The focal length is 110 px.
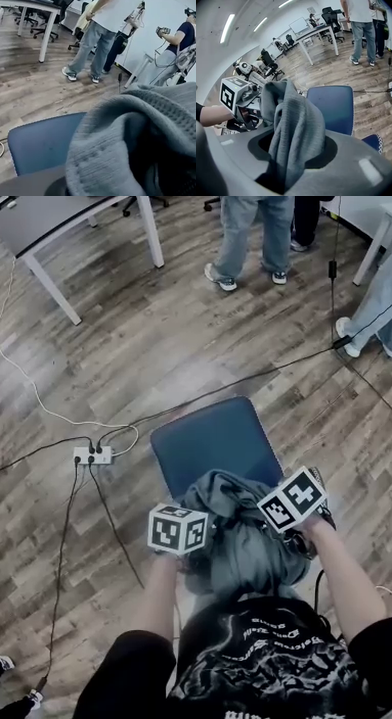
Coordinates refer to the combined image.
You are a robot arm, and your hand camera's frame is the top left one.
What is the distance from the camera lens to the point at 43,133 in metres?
0.40

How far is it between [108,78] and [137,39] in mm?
1211

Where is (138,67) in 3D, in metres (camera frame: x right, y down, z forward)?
(0.662, -0.546, 1.723)

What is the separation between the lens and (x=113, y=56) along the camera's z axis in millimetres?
1935

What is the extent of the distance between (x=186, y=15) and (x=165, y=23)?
0.50 metres

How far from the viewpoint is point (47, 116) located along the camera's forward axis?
0.93 meters

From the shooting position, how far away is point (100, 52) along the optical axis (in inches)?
54.53

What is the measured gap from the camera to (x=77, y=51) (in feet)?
7.60

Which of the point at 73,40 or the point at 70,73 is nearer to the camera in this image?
the point at 70,73

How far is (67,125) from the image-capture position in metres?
0.46

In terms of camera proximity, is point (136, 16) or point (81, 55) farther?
point (136, 16)

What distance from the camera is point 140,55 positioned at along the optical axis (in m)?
2.22

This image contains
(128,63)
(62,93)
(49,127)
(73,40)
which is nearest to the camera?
(49,127)

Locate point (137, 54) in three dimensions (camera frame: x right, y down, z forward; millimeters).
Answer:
(850, -1026, 2264)

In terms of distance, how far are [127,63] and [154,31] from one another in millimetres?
959

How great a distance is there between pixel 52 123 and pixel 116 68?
7.537 ft

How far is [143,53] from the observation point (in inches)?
85.74

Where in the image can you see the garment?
(119, 157)
